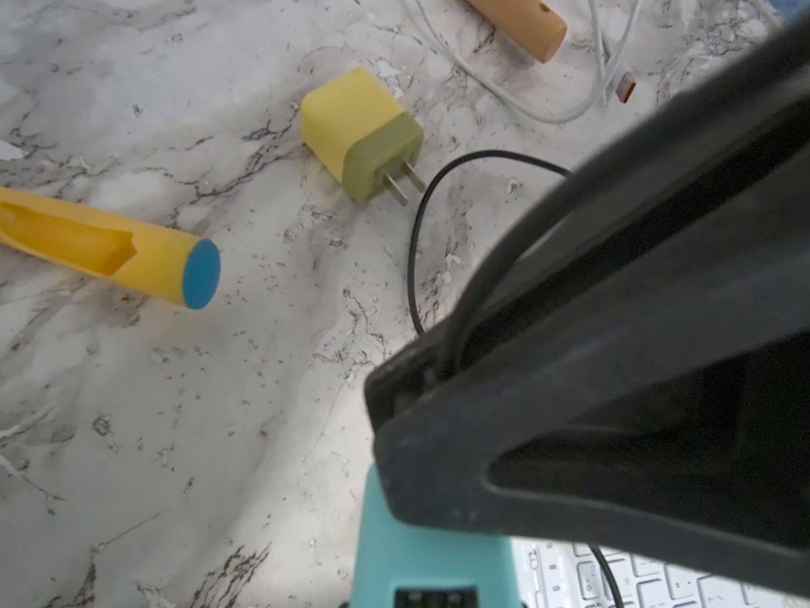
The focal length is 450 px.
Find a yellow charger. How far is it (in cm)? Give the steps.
Position in the image: (360, 133)
Edge pixels: (331, 172), (405, 109)
Apparent span = sqrt((405 - 331)**2 + (172 - 109)**2) = 97 px
True span ~ 4.5 cm
Distance = focal length * true span / apparent span = 450 * 4.5 / 97 = 20.9 cm
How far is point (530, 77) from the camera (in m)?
0.283
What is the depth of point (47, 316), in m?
0.174
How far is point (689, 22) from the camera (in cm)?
34.9
